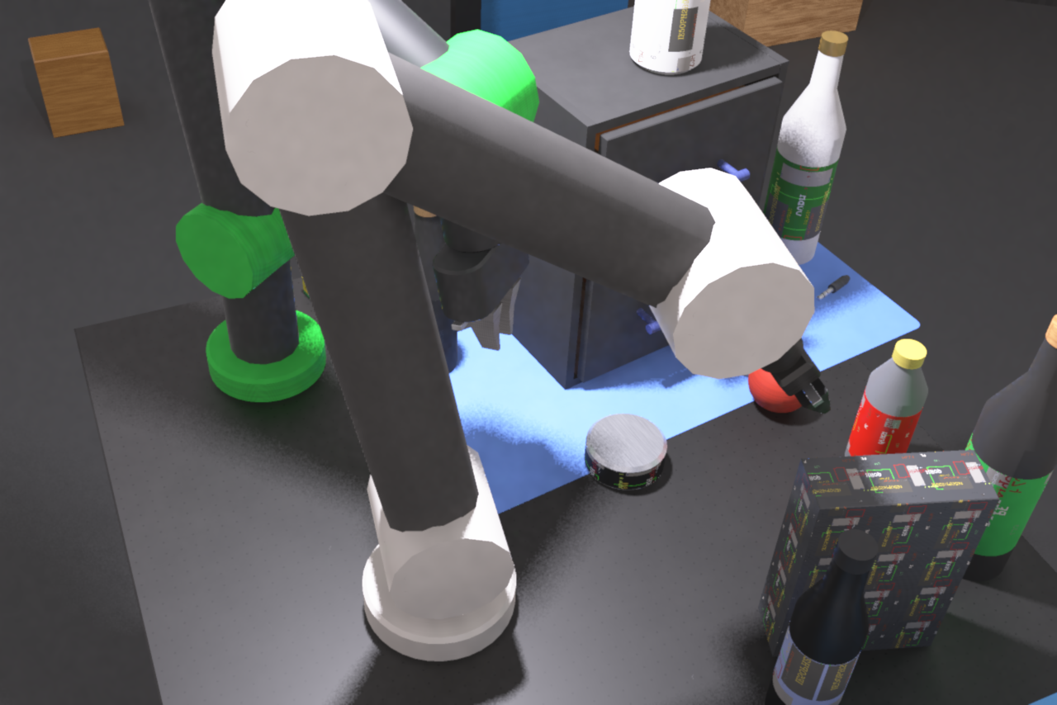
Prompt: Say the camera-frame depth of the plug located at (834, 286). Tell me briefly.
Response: Close to 148 centimeters.

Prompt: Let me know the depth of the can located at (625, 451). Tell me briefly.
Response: Looks like 122 centimeters.

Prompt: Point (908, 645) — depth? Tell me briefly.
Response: It's about 110 centimeters away.

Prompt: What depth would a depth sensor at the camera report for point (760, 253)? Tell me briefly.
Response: 82 centimeters, roughly.

